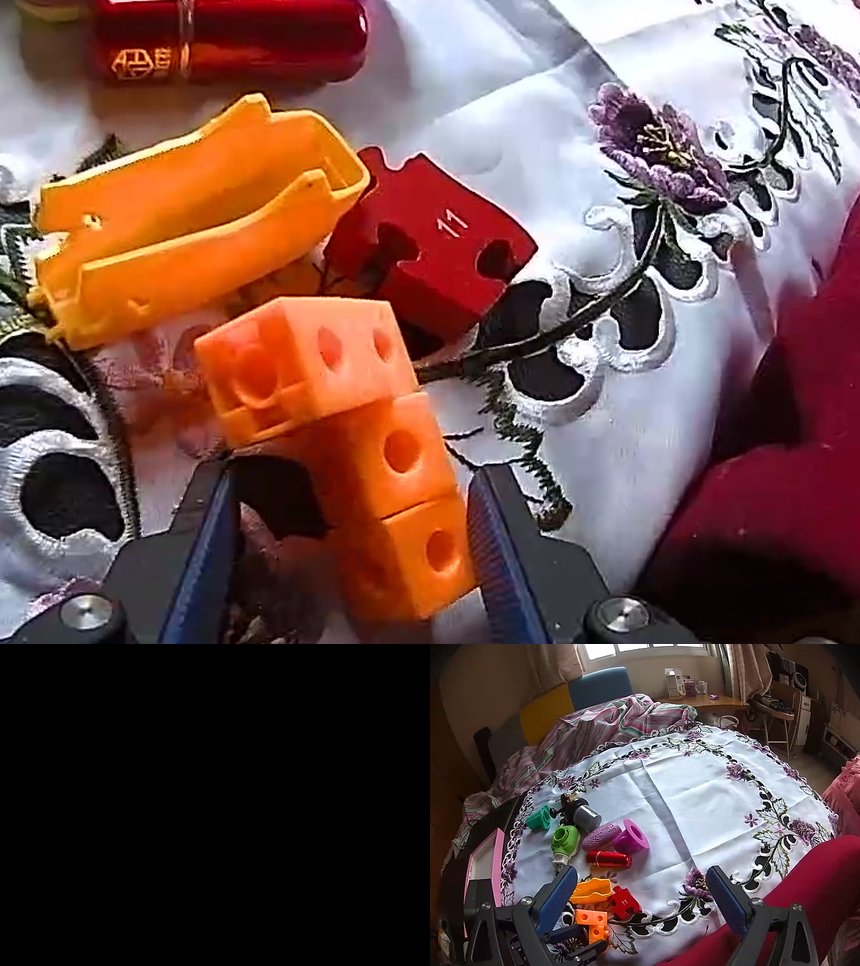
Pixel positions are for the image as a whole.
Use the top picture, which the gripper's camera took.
> Planning a pinch grasp: is the yellow-orange clip located at (x=187, y=220) narrower than the 5.2 centimetres finger gap? Return a boolean.
True
> Give an estimate of the overall length of the yellow-orange clip located at (x=187, y=220). Give it in centimeters.
7.5 centimetres.
> If you stretched a string from the orange cube block located at (x=358, y=423) straight to the yellow-orange clip located at (x=187, y=220), how long would it be in centimeters?
5.5 centimetres.
> Need depth of the orange cube block located at (x=358, y=423) from the camera. Give it in centimeters.
12.2 centimetres.
